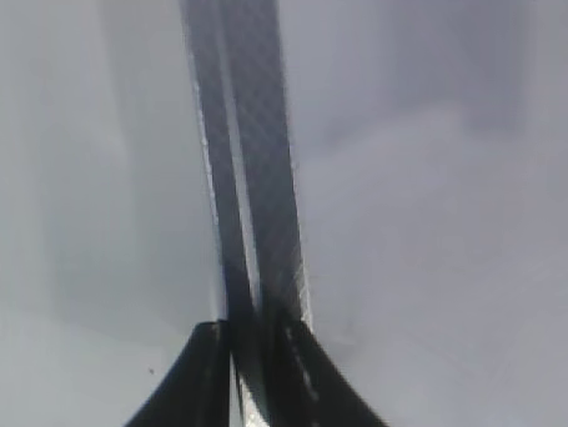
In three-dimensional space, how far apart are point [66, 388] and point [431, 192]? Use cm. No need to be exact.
9
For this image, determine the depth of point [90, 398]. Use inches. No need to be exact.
5
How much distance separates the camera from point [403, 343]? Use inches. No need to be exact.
5
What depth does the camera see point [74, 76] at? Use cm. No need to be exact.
12
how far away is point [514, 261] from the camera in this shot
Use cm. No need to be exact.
13
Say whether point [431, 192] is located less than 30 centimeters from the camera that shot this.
yep
